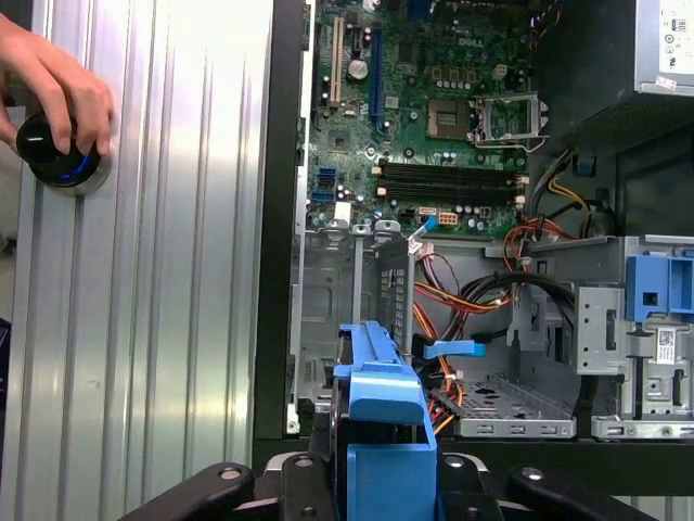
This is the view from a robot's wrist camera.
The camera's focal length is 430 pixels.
<question>Locate a round black knob with one point.</question>
<answer>(55, 152)</answer>
<question>I'm wondering how far the point at (341, 26) is from the point at (183, 279). In cm, please.</question>
<answer>Approx. 29.8 cm</answer>
<question>Camera distance of the point at (181, 233)? In cm, please.</question>
<answer>Approx. 43.5 cm</answer>
